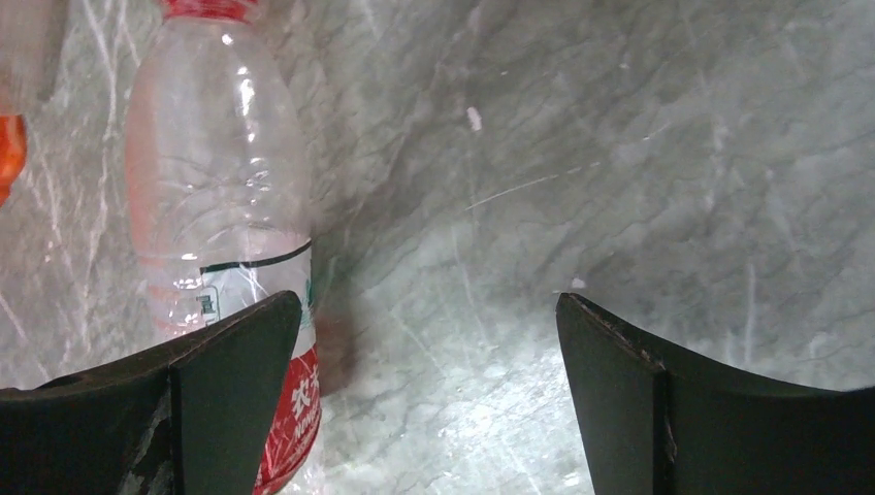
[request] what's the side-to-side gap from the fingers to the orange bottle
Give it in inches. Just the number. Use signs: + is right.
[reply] -9.3
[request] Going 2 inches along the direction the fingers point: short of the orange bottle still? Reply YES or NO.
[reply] YES
